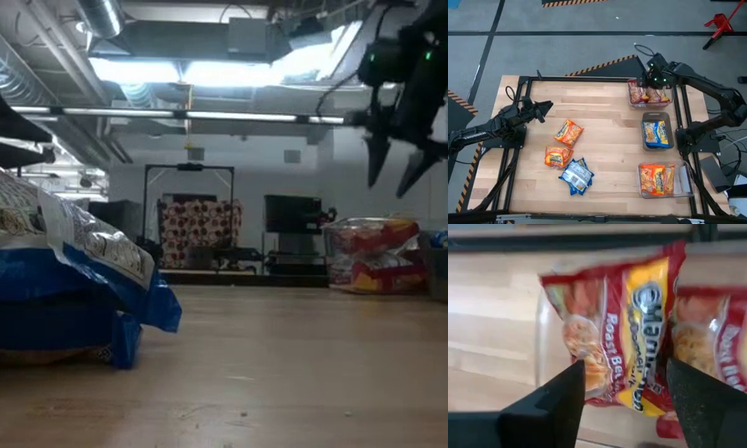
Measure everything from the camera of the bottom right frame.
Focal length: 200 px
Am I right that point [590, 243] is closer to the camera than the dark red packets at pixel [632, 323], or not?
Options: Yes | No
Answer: No
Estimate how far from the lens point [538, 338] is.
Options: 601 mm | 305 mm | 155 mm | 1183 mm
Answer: 305 mm
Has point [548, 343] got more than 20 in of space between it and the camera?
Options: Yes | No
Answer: No
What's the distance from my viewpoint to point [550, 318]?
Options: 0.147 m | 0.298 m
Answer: 0.298 m
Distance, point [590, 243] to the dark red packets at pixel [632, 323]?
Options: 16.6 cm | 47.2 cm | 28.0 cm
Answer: 16.6 cm
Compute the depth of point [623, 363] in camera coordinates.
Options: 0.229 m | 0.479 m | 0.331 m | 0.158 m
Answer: 0.158 m
